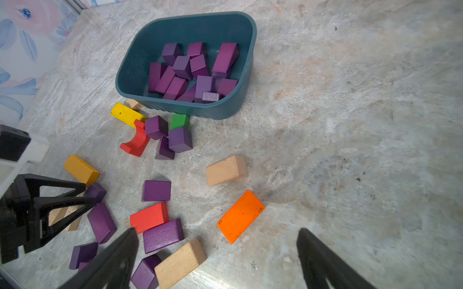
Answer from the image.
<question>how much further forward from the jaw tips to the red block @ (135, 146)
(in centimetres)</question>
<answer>22.0</answer>
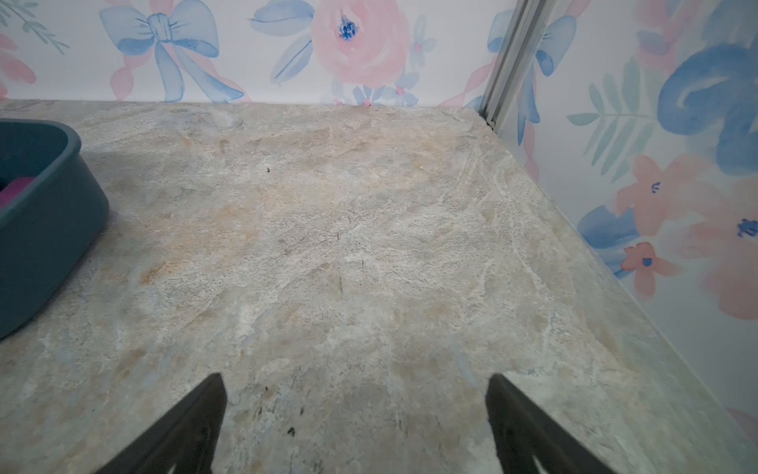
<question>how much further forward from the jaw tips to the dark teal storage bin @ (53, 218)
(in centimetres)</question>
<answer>10.7</answer>
